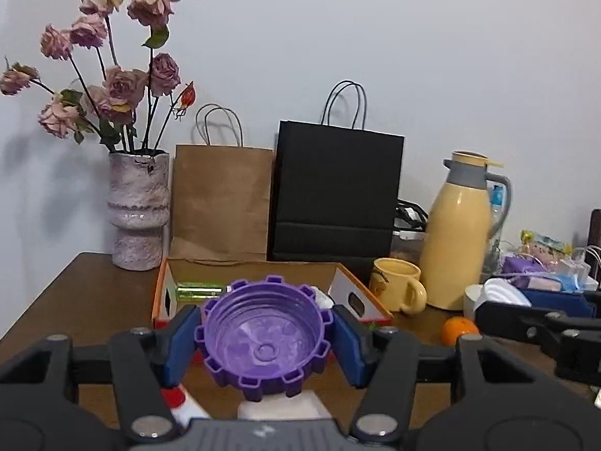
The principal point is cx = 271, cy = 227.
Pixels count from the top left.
In the camera's frame, with x right, y down, z forward, what is the (x, y, z) position of the flower vase in centimetres?
(-24.7, -1.5, 71.8)
Where would the green bottle be in the camera's coordinate system (x right, y down, z forward)? Give x, y, z in centimetres.
(-11.6, 12.1, 65.7)
